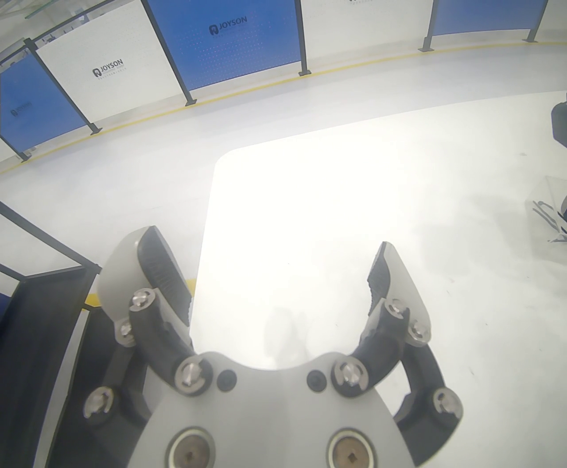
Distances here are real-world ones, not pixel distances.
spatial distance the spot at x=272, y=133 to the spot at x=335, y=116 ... 1.9 feet
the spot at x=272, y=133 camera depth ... 6.2 feet
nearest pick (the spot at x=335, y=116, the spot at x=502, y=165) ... the spot at x=502, y=165
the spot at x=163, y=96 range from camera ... 8.7 feet
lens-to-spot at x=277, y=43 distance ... 7.5 feet
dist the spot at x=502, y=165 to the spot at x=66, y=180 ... 11.2 feet
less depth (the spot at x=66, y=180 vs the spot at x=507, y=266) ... the spot at x=507, y=266
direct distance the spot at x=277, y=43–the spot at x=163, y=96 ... 5.1 feet
